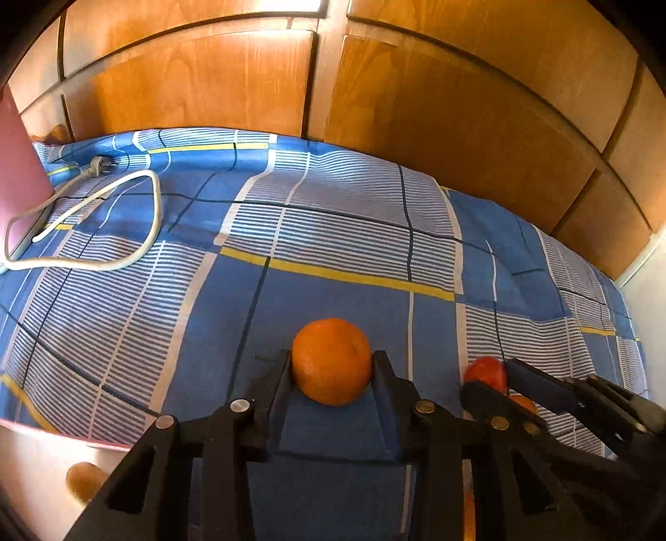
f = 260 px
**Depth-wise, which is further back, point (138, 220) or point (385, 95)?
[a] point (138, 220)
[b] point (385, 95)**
b

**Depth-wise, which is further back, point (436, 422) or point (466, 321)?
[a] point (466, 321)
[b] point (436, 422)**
a

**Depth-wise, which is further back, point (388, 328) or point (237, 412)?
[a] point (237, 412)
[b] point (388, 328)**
b

